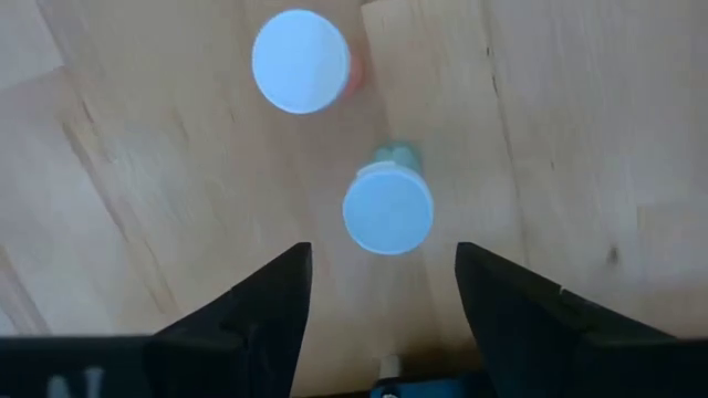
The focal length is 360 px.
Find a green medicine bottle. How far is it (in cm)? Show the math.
Position in the image: (386, 208)
Edge pixels: (344, 219), (427, 186)
Size in pixels = sqrt((427 - 344)**2 + (219 - 186)**2) = 89 px
True size ~ 2.5 cm
Depth = focal length * true size / size in pixels = 360 * 2.5 / 89 = 10.1 cm
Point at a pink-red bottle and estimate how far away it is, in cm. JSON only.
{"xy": [299, 61], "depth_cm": 9.3}
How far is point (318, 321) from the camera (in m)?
0.19
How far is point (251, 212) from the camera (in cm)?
17.8
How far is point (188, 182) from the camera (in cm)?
17.8
